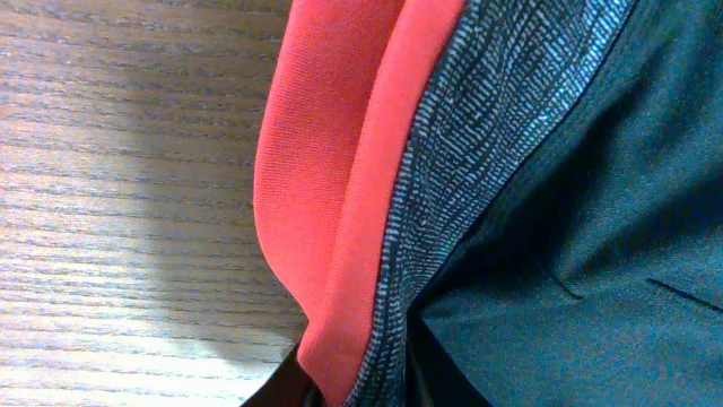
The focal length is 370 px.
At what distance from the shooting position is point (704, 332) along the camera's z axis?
10.7cm

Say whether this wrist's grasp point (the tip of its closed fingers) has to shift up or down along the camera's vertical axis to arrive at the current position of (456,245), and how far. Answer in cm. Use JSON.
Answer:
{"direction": "up", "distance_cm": 2.4}

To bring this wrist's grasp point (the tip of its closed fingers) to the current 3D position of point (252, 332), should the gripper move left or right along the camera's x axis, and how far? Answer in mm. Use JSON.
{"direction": "left", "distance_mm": 28}

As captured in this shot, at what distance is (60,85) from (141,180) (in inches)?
0.92

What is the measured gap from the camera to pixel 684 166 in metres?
0.088

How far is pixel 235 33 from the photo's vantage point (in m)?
0.073

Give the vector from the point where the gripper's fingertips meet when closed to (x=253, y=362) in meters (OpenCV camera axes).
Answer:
(-0.029, 0.009, 0.003)

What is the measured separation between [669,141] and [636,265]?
3.2 centimetres

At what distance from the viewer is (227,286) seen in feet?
0.296

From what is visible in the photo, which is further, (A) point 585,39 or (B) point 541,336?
(B) point 541,336

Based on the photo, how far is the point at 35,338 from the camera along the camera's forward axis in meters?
0.090

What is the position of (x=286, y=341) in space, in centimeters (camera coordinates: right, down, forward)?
(-2.1, 3.6, 9.7)

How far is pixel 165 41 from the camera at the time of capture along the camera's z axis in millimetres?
72

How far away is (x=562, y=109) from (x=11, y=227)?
0.125m

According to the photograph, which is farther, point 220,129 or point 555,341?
point 555,341

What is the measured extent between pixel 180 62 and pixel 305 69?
2.6cm

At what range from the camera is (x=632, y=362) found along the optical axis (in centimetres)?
10.8

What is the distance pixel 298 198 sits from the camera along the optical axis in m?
0.078

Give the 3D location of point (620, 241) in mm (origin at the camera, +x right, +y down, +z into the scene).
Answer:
(65, 9, 92)

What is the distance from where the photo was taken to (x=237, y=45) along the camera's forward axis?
2.91 inches

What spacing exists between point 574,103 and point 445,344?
0.066 metres

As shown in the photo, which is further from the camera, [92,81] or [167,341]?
[167,341]

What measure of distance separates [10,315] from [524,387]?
13.7 centimetres

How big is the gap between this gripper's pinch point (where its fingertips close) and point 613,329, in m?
0.072

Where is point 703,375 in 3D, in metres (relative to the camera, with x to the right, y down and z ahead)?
(0.106, 0.054, 0.114)
